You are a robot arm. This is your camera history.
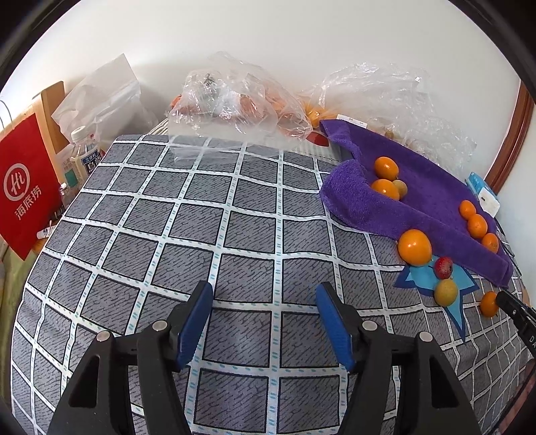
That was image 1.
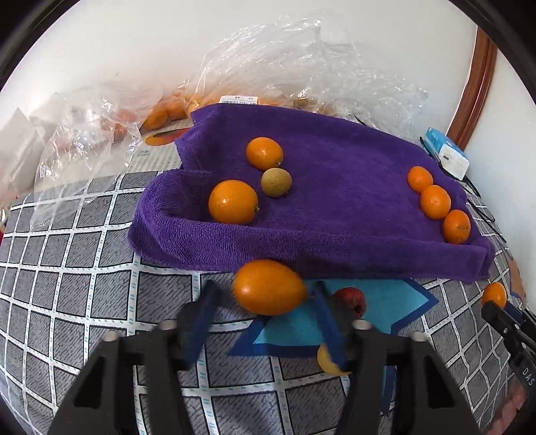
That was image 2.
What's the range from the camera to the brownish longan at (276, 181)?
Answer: roughly 0.158 metres
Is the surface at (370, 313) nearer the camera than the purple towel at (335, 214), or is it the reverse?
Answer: the surface at (370, 313)
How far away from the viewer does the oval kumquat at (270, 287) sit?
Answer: roughly 0.101 metres
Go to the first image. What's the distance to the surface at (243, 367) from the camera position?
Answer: roughly 0.093 metres
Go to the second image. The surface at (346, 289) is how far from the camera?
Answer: roughly 0.114 metres
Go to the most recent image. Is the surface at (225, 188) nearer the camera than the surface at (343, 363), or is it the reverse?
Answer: the surface at (343, 363)
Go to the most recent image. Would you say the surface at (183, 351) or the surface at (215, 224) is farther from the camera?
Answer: the surface at (215, 224)
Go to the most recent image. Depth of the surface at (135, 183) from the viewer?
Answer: roughly 0.162 metres
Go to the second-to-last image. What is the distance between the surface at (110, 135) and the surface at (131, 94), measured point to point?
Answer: roughly 0.090 metres
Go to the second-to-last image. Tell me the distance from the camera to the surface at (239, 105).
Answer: roughly 0.235 metres
